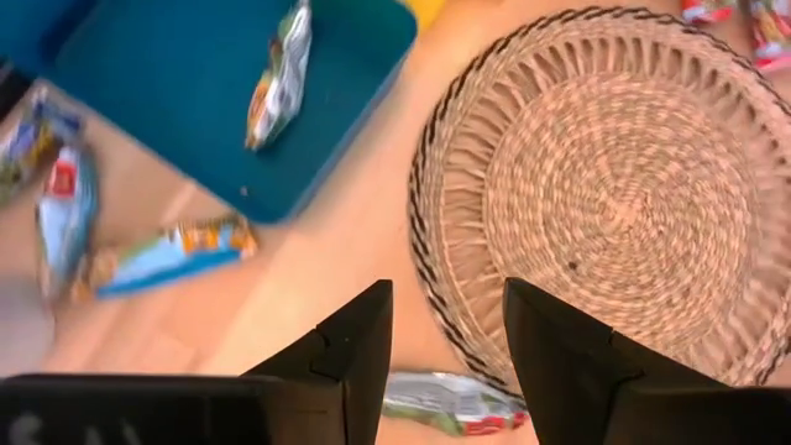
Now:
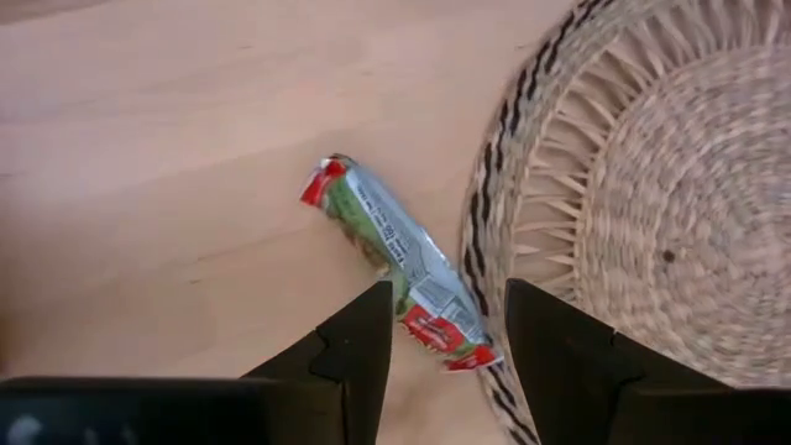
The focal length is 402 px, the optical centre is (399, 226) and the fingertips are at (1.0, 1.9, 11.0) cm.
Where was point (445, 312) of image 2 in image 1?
[483, 413]
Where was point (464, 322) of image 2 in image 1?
[497, 410]
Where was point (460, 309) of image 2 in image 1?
[492, 403]
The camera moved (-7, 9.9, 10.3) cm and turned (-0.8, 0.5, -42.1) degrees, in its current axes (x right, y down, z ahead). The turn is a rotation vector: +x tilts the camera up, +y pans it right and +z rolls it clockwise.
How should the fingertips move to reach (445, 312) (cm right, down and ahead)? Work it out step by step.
In image 1: (483, 413)
Lens distortion: small
Without the rotation = (483, 413) rotated by (0.8, -0.5, 42.1) degrees = (335, 413)
Shift in x = 335 - 445 = -110 px
Pixels from centre = 335 - 399 = -64 px
Depth = (focal length × move right - pixels from centre × move ahead) / shift = (402 × (-7) - (-64) × 10.3) / (-110) = (-2814 - (-659.2)) / (-110) = -2154.8 / (-110) = 19.6 cm
Right of the camera = (x - centre x) × depth / focal length = (445 - 399) × 19.6 / 402 = 2.2 cm
Down from the camera = (y - centre y) × depth / focal length = (312 - 226) × 19.6 / 402 = 4.2 cm
From the fingertips = (right, down, depth) - fingertips = (2.2, 4.2, 19.6) - (1.0, 1.9, 11.0) = (1.2, 2.3, 8.6) cm
Between the fingers? no
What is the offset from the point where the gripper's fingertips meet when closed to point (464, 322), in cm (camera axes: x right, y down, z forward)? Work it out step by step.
In image 1: (497, 410)
Lens distortion: small
Without the rotation = (497, 410) rotated by (0.8, -0.5, 42.1) degrees = (348, 420)
Shift in x = 348 - 464 = -116 px
Pixels from centre = 348 - 399 = -51 px
Depth = (focal length × move right - pixels from centre × move ahead) / shift = (402 × (-7) - (-51) × 10.3) / (-116) = (-2814 - (-525.3)) / (-116) = -2288.7 / (-116) = 19.7 cm
Right of the camera = (x - centre x) × depth / focal length = (464 - 399) × 19.7 / 402 = 3.2 cm
Down from the camera = (y - centre y) × depth / focal length = (322 - 226) × 19.7 / 402 = 4.7 cm
From the fingertips = (right, down, depth) - fingertips = (3.2, 4.7, 19.7) - (1.0, 1.9, 11.0) = (2.2, 2.8, 8.7) cm
Between the fingers? no
